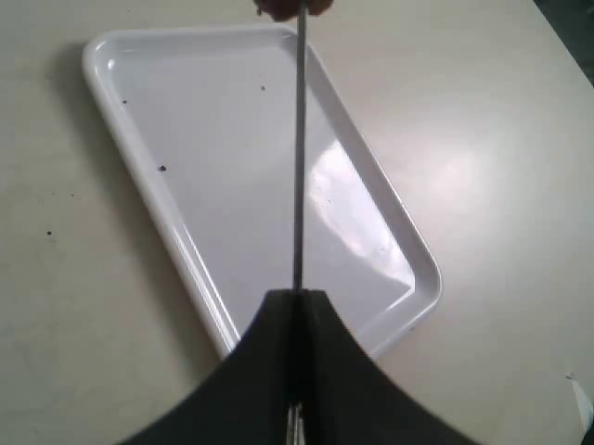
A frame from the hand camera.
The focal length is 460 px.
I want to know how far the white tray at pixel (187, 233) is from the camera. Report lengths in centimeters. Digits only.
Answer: 27.0
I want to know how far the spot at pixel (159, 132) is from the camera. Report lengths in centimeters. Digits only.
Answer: 28.9
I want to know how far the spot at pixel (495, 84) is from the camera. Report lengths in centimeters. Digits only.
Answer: 57.4
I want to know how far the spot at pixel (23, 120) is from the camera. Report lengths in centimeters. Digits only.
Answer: 24.8
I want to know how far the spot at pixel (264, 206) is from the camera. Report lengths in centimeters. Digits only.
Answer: 30.8
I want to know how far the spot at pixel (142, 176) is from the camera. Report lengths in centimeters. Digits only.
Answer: 26.4
